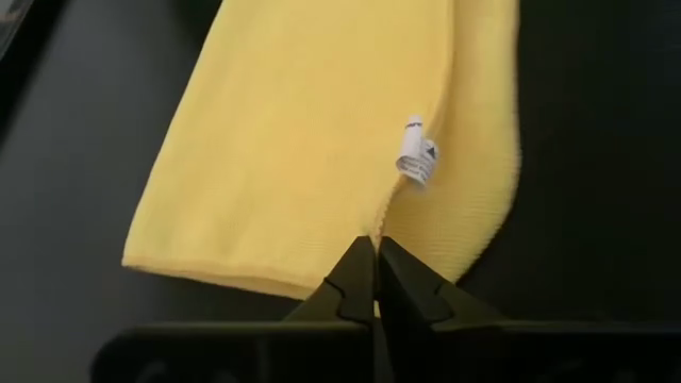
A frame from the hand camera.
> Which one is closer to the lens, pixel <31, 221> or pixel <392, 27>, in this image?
Pixel <392, 27>.
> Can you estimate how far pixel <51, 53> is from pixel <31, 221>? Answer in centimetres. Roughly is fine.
21 cm.
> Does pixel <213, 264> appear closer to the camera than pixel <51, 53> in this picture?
Yes.
